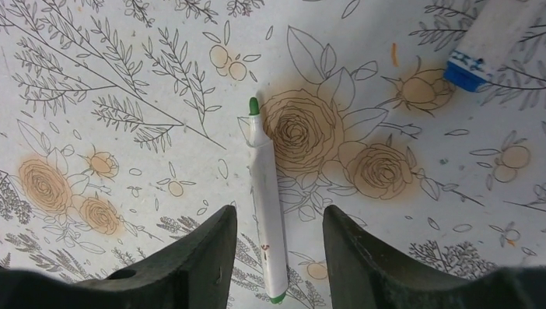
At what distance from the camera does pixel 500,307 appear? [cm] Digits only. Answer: 3.3
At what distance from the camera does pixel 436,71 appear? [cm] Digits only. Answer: 12.7
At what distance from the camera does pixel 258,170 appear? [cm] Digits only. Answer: 15.5
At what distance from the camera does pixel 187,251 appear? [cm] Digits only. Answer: 9.1
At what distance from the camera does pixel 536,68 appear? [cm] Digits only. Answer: 11.8
